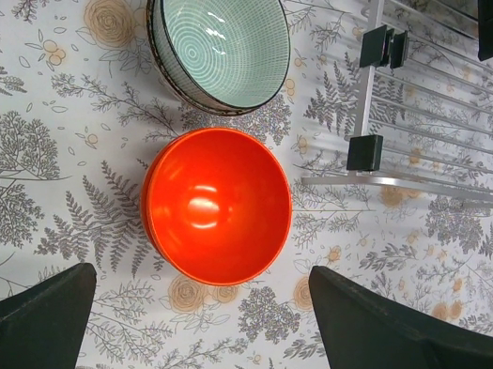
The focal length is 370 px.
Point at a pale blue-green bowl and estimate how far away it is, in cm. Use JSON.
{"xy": [222, 51], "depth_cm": 30.1}
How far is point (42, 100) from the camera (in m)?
0.273
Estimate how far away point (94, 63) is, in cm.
28.5
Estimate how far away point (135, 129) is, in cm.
30.6
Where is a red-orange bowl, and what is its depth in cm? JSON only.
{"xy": [219, 199], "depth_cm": 31.0}
